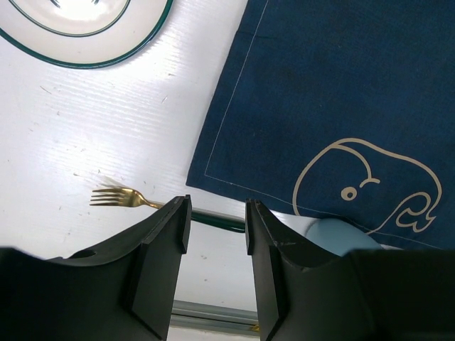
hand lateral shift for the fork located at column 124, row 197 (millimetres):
left by 117
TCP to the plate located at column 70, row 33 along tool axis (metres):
0.182
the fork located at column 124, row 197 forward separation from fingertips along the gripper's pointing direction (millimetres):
104
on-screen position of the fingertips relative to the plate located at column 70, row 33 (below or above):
below
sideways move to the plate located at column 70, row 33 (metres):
left by 0.143
